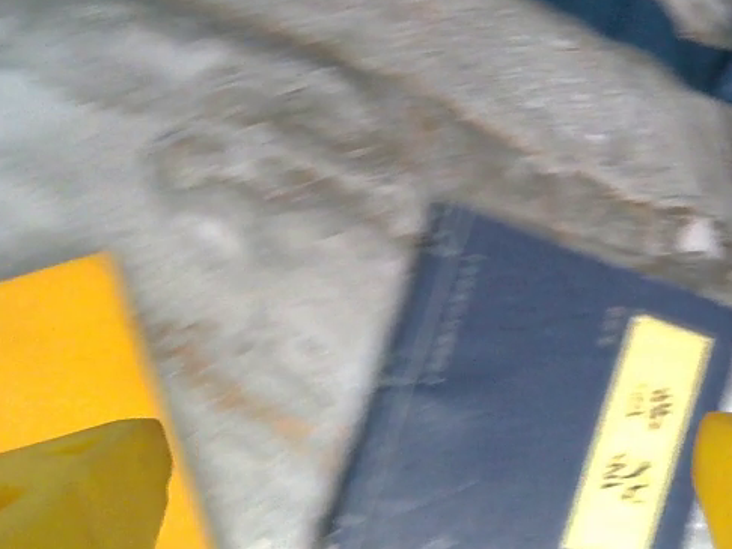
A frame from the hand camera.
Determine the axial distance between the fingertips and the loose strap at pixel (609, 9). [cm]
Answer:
19.8 cm
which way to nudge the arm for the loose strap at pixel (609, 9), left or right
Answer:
right
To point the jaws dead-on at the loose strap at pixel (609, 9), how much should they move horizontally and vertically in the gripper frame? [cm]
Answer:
right 7.7 cm and up 4.8 cm
